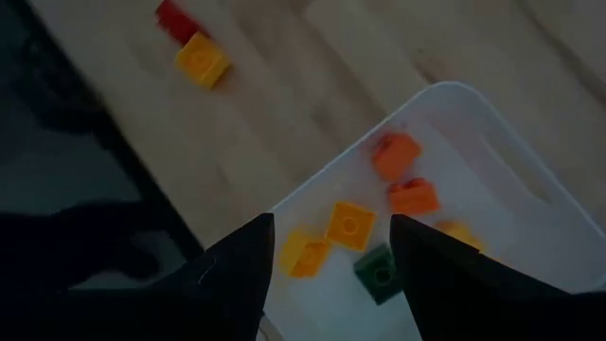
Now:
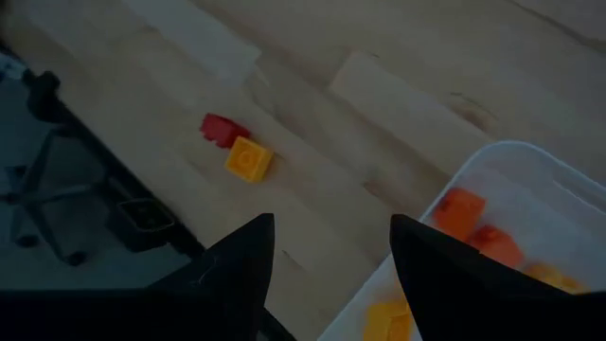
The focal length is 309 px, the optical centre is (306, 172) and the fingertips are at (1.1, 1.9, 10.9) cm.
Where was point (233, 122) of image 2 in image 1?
[192, 17]
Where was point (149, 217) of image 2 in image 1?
[71, 93]
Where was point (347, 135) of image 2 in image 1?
[309, 65]
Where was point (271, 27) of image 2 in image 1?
out of view
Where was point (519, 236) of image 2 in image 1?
[441, 189]
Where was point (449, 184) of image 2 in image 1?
[386, 119]
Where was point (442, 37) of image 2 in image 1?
out of view
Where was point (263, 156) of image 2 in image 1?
[217, 63]
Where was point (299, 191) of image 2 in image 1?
[246, 109]
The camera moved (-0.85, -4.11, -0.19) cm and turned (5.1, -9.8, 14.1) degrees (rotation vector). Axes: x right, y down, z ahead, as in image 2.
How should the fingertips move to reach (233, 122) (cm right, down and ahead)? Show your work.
Match in image 1: (192, 17)
Lens distortion: small
With the camera's turn undone = (192, 17) rotated by (-5.1, 9.8, -14.1) degrees = (224, 80)
Shift in y = 80 - 122 = -42 px
Pixels from centre = 80 - 172 = -92 px
Depth = (focal length * move down - pixels from centre * move ahead) / shift = (309 * (-4.11) - (-92) * (-0.19)) / (-42) = (-1269.99 - 17.48) / (-42) = -1287.47 / (-42) = 30.7 cm
Right of the camera = (x - centre x) * depth / focal length = (233 - 306) * 30.7 / 309 = -7.3 cm
Down from the camera = (y - centre y) * depth / focal length = (122 - 172) * 30.7 / 309 = -5.0 cm
From the fingertips = (right, down, depth) - fingertips = (-7.3, -5.0, 30.7) - (1.1, 1.9, 10.9) = (-8.4, -6.9, 19.8) cm
Would closing now pinch that exact spot? no
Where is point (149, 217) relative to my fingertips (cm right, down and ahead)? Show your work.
Match in image 1: (71, 93)
Lens distortion: small
With the camera's turn undone = (71, 93) rotated by (-5.1, 9.8, -14.1) degrees = (140, 175)
Shift in y = 175 - 217 = -42 px
Pixels from centre = 175 - 172 = 3 px
Depth = (focal length * move down - pixels from centre * move ahead) / shift = (309 * (-4.11) - 3 * (-0.19)) / (-42) = (-1269.99 - (-0.57)) / (-42) = -1269.42 / (-42) = 30.2 cm
Right of the camera ~ -15.5 cm
Down from the camera ~ 4.4 cm
From the fingertips = (right, down, depth) - fingertips = (-15.5, 4.4, 30.2) - (1.1, 1.9, 10.9) = (-16.6, 2.5, 19.3) cm
Would closing now pinch that exact spot? no
